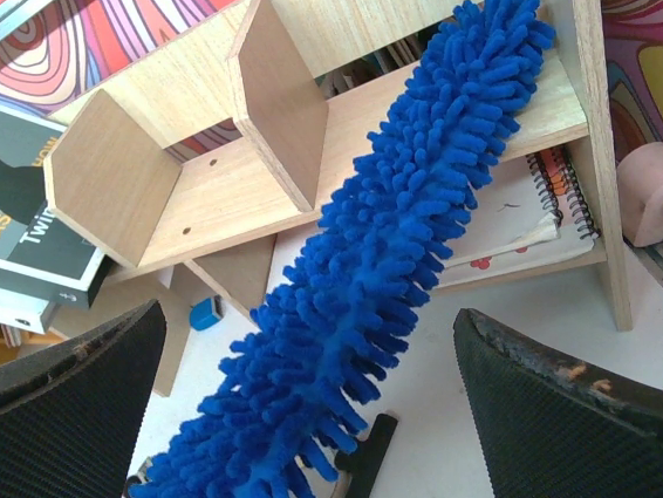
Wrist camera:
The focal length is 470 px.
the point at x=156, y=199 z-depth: 450 mm
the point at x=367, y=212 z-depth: 262 mm
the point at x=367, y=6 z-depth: 356 mm
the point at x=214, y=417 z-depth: 219 mm
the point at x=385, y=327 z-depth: 233 mm
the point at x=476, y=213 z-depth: 413 mm
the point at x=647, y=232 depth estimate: 453 mm
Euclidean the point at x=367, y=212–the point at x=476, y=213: 185 mm
